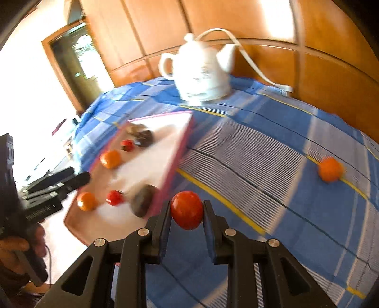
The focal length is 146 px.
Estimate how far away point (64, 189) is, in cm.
12.6
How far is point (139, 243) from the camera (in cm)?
6.6
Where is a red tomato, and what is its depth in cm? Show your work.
Position in the image: (187, 210)
Endpoints: (185, 190), (189, 230)
Size in the image = sqrt((189 - 185)^2 + (230 - 190)^2) = 40 px
Physical size: about 3.1 cm
Depth = focal length * physical size / size in the image = 146 * 3.1 / 40 = 11.3 cm
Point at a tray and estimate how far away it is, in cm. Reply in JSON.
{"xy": [179, 147], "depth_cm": 23.5}
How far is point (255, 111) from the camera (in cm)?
28.2
